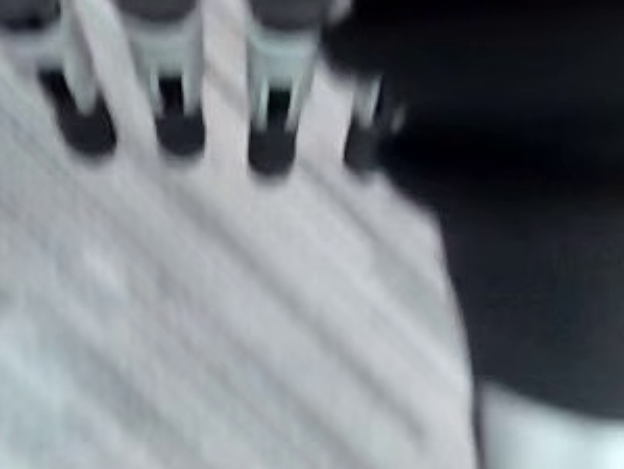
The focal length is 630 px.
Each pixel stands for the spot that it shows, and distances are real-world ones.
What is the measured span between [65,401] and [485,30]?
55.5 cm

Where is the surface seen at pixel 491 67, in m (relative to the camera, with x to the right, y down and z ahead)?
(0.019, -0.017, 0.070)

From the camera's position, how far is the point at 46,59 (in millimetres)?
131

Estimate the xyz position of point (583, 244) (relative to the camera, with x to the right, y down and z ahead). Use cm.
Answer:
(2.8, 0.1, 6.8)

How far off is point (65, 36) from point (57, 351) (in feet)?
1.577

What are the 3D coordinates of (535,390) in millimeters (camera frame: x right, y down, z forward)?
(32, 23, 93)

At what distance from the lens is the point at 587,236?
0.067m

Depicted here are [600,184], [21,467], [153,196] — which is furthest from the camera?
[153,196]

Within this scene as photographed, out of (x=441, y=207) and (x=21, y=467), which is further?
(x=21, y=467)

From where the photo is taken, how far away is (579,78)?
6.7 centimetres

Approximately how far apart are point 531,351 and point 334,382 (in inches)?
21.25

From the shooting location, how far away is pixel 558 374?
85mm

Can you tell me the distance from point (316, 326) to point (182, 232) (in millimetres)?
161

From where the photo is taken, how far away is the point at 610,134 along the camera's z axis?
2.59 inches

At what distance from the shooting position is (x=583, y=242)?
0.068 m

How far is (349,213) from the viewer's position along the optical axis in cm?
66.5

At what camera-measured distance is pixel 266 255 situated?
0.628m

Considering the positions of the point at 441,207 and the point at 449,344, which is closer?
the point at 441,207

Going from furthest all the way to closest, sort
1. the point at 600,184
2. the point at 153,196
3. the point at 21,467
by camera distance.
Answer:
the point at 153,196 → the point at 21,467 → the point at 600,184

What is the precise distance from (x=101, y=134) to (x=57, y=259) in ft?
1.493

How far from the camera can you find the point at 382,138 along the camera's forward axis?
89 mm

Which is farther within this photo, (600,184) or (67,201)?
(67,201)

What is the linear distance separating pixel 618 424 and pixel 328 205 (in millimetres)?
580
